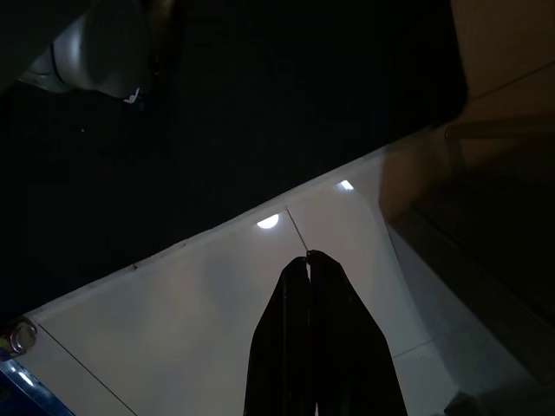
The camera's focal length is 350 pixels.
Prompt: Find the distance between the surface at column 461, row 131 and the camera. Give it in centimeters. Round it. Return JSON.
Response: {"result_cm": 70}

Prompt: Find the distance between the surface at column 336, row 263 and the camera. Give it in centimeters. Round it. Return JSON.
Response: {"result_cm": 9}

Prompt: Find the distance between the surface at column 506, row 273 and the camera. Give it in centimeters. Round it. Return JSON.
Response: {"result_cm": 47}

